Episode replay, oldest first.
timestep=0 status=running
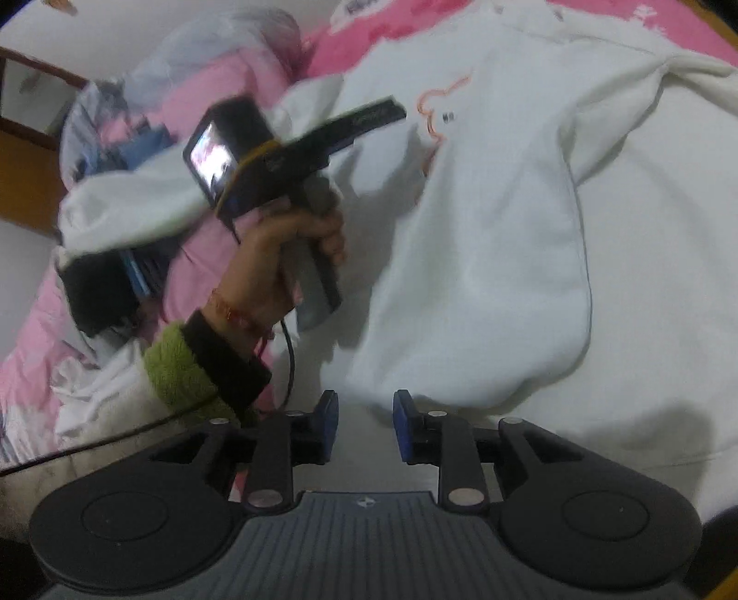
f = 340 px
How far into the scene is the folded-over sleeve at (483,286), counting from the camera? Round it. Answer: Maybe 9 inches.
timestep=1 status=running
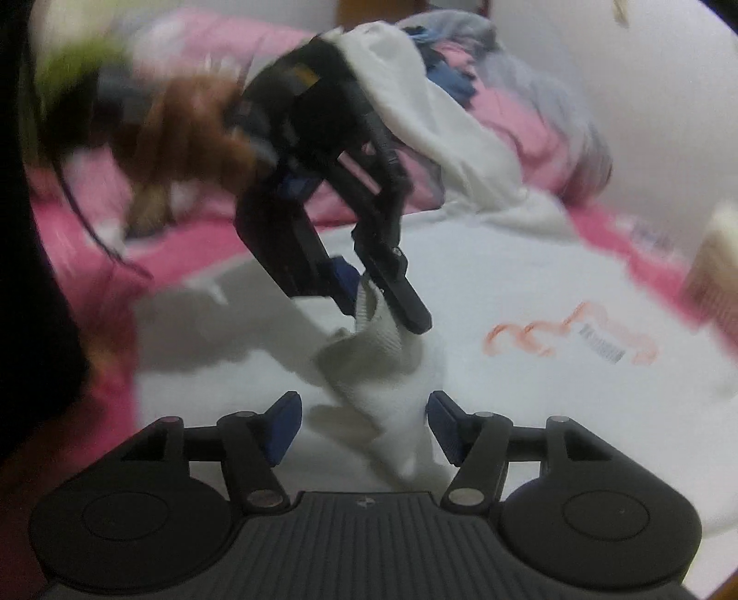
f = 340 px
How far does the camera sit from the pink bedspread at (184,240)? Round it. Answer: 14 inches from the camera.
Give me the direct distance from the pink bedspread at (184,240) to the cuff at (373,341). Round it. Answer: 12 inches or so.
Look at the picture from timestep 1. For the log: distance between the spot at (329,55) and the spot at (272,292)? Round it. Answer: roughly 15 inches
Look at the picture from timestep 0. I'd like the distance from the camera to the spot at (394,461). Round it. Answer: Maybe 9 inches.
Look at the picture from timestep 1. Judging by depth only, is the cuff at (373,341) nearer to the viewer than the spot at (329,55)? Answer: yes
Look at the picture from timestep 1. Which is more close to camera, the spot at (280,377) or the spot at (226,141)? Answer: Closer: the spot at (226,141)
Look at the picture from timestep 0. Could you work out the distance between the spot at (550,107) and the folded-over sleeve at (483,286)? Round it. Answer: Around 6 inches.
